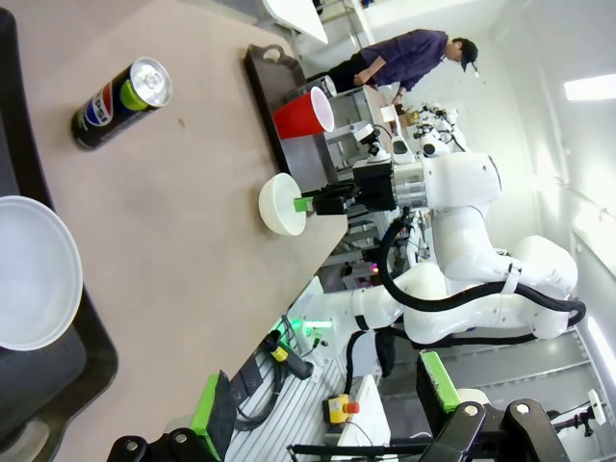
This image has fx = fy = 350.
less depth (the surface at (518,90) vs the surface at (242,340)): The surface at (242,340).
depth at the surface at (243,237): 2.1 feet.
the surface at (555,157) depth: 10.0 feet.
the surface at (447,76) depth value: 11.3 feet.
